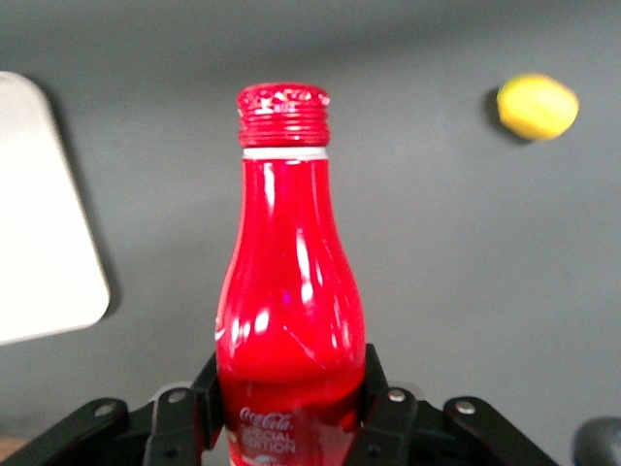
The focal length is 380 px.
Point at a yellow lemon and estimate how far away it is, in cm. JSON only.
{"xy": [538, 106], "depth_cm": 36.9}
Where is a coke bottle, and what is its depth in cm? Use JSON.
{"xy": [290, 292], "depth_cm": 12.0}
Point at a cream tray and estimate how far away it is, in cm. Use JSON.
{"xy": [39, 232], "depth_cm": 39.7}
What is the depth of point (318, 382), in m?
0.122
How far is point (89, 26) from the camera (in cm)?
36.4
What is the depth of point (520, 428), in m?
0.507
